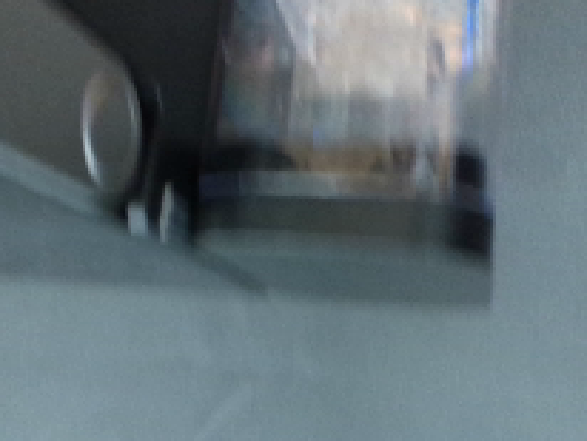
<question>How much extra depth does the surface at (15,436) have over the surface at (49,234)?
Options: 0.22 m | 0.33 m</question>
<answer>0.22 m</answer>
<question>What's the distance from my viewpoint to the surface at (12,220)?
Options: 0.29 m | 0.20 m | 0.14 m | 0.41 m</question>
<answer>0.20 m</answer>
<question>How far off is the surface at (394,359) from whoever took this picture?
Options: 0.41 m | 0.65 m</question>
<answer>0.41 m</answer>
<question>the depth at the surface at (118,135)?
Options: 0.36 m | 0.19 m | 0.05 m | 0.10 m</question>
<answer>0.19 m</answer>
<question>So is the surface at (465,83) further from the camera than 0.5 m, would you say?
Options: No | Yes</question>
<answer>No</answer>
